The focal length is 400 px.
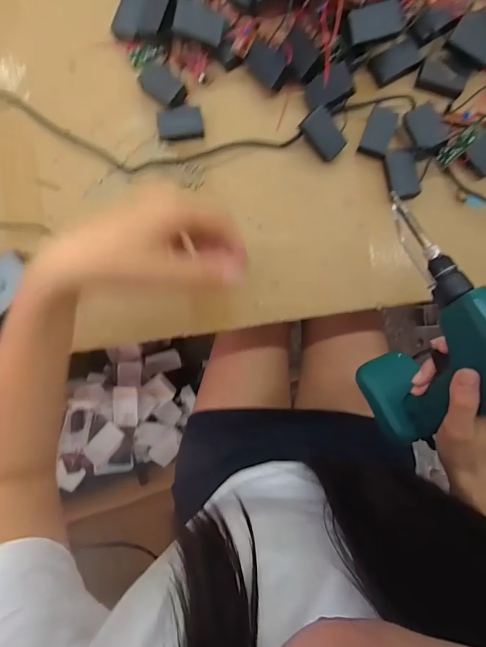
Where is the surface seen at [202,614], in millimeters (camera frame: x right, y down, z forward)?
(-24, 171, 234)

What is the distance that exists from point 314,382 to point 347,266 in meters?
0.209

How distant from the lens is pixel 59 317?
0.299 meters

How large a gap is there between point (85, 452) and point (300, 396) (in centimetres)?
56.3

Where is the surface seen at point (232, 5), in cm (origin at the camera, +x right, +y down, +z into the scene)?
(-1.1, -34.6, 43.5)

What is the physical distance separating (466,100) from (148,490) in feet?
3.111

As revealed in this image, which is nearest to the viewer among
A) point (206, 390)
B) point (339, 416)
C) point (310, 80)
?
point (310, 80)

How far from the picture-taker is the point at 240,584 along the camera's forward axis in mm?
256

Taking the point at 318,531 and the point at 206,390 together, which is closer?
the point at 318,531

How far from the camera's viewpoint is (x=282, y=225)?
0.438 meters

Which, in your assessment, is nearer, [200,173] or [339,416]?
[200,173]

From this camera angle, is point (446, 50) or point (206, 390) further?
point (206, 390)

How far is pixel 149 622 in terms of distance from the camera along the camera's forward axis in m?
0.238

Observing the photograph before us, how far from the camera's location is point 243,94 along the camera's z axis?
17.14 inches

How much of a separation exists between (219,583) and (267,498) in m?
0.123

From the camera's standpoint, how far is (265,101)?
43.5 cm

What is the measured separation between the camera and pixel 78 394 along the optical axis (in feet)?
3.050

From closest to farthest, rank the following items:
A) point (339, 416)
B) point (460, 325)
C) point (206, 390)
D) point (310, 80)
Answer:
point (460, 325), point (310, 80), point (339, 416), point (206, 390)

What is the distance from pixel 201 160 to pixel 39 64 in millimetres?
206

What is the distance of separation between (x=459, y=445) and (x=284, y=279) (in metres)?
0.227

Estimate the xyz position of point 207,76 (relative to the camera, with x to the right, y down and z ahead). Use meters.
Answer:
(-0.038, -0.268, 0.433)

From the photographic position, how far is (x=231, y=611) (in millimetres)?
237

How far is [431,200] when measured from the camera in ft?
1.425
